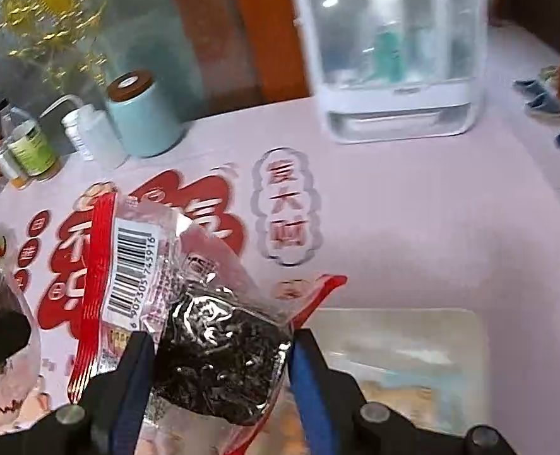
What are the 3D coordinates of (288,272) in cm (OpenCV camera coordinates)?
(1.0, 5.5, 46.5)

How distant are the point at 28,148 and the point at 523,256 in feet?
2.753

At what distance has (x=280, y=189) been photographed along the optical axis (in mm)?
555

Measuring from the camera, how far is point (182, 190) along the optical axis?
58.8 cm

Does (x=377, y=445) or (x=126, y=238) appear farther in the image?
(x=126, y=238)

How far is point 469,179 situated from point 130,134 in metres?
0.551

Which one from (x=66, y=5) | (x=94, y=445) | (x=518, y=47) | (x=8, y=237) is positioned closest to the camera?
(x=94, y=445)

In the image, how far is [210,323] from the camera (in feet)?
0.400

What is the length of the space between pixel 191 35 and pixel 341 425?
0.703 metres

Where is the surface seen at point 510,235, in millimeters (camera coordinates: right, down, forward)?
(304, 7, 442)

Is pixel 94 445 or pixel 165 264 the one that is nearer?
pixel 94 445

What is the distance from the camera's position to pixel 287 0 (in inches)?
22.39

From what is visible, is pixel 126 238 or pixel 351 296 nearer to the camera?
pixel 126 238

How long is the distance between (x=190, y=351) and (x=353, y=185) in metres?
0.447

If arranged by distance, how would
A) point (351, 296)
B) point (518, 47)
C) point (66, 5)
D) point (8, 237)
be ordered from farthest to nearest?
point (518, 47) → point (8, 237) → point (66, 5) → point (351, 296)

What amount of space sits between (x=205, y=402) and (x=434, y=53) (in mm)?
510

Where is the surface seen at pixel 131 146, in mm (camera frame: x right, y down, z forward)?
(-261, -148, 642)

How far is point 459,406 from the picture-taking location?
303mm

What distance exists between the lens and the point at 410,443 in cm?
7.0

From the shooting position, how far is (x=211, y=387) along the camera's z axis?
0.391ft

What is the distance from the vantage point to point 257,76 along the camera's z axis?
694 mm

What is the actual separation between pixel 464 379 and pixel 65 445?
344 mm

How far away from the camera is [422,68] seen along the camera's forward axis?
48.1 centimetres
